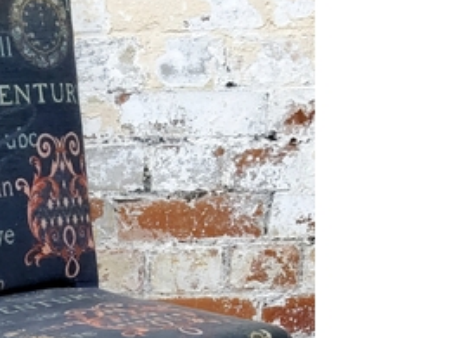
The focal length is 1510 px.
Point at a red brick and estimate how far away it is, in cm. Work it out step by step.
Location: (191, 217)
Endpoints: (118, 221), (263, 215)
Apparent size = sqrt((263 - 118)^2 + (221 - 215)^2) = 145 px
Actual size ≈ 22.0 cm
Distance = focal length * actual size / apparent size = 1510 * 22.0 / 145 = 229.1 cm
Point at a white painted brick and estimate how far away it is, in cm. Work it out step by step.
Location: (196, 113)
Endpoints: (122, 113), (265, 113)
Apparent size = 265 - 122 = 143 px
Actual size ≈ 21.4 cm
Distance = focal length * actual size / apparent size = 1510 * 21.4 / 143 = 226.0 cm
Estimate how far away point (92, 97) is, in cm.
224.2
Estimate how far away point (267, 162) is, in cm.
226.9
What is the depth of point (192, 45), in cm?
222.9
